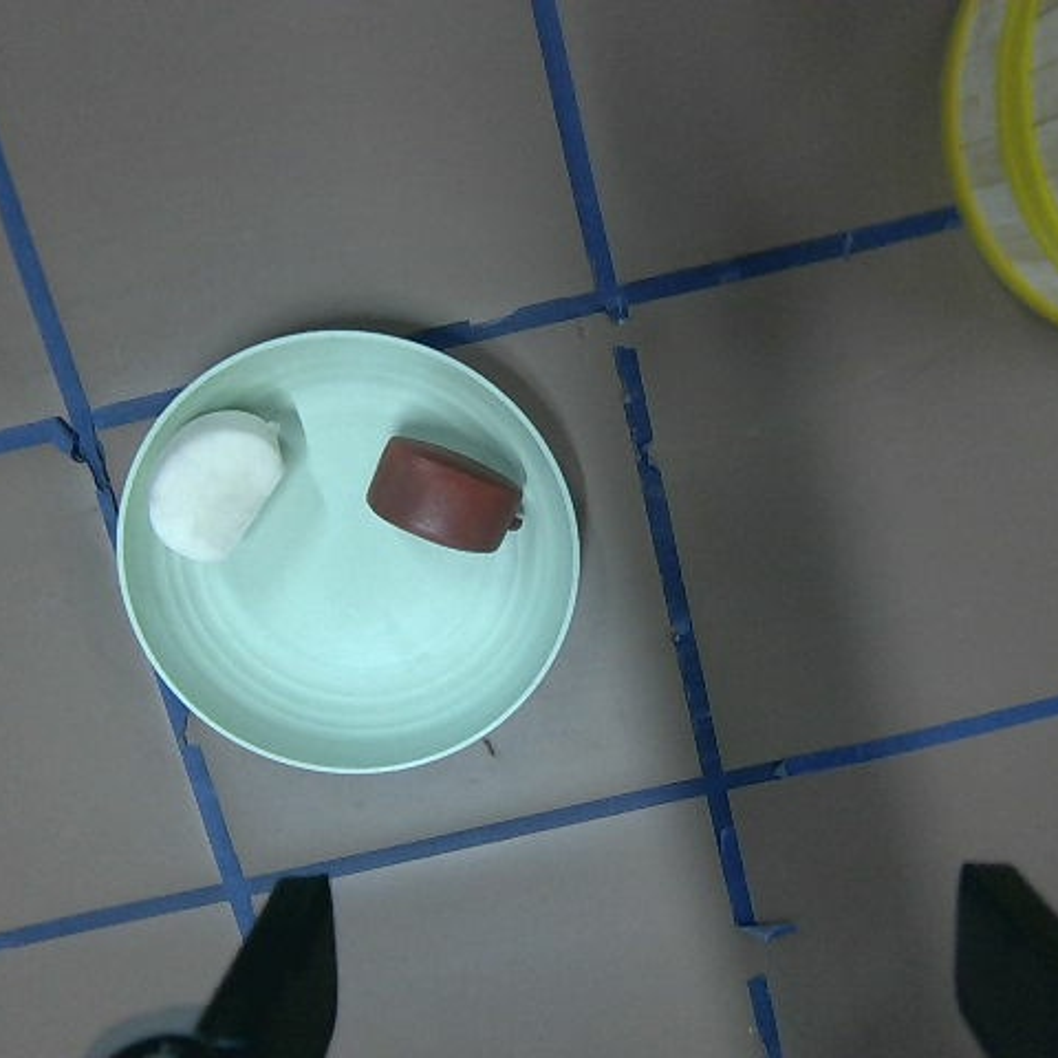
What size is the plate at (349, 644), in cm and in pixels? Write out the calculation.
Real size ≈ 19.4 cm
Opposite edges: (117, 551), (578, 551)
Size in the image = 578 - 117 = 461 px
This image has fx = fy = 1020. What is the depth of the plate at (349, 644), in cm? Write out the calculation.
Depth = focal length × real size / size in the image = 1020 × 19.4 / 461 = 42.9 cm
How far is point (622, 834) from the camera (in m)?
0.493
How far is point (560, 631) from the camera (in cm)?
43.9
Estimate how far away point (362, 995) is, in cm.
51.3
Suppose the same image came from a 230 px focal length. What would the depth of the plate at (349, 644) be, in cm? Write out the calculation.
Depth = focal length × real size / size in the image = 230 × 19.4 / 461 = 9.7 cm
